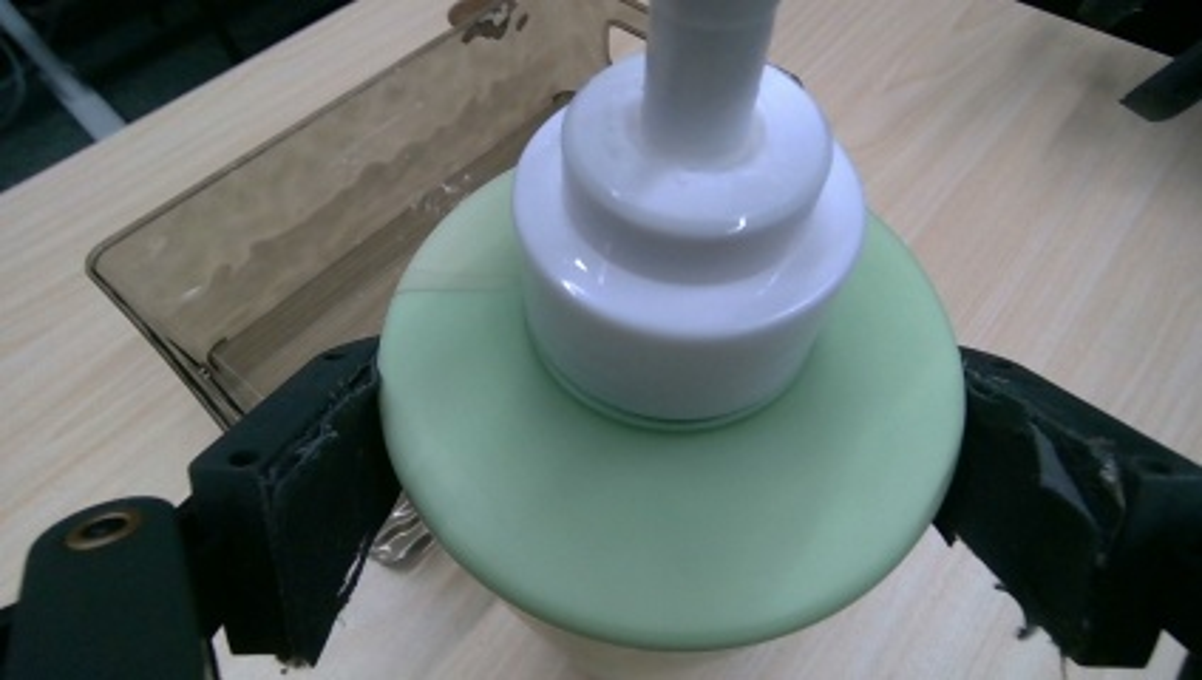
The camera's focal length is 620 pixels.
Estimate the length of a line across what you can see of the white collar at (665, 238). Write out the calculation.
Physical size ~ 3.7 cm
Endpoints: (520, 232), (860, 248)
Size in the image = sqrt((860 - 520)**2 + (248 - 232)**2) = 340 px
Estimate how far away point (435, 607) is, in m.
0.236
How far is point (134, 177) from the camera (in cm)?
35.9
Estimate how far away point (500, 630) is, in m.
0.231
